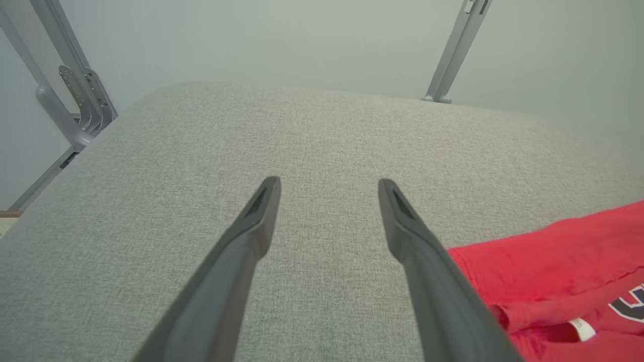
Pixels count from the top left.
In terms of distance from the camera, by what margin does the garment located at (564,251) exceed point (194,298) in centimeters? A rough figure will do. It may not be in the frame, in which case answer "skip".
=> 15
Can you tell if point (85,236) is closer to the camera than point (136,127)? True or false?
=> true
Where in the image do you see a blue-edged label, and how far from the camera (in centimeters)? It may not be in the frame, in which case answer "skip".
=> skip
